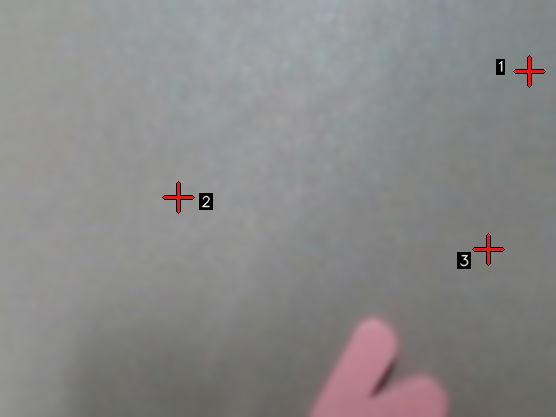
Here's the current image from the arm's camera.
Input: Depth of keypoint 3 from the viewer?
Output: Roughly 14.9 centimetres.
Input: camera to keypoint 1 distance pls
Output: Roughly 15.0 centimetres.
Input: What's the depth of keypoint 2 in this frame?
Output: Roughly 15.4 centimetres.
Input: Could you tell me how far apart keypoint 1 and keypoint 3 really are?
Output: Roughly 3.2 centimetres.
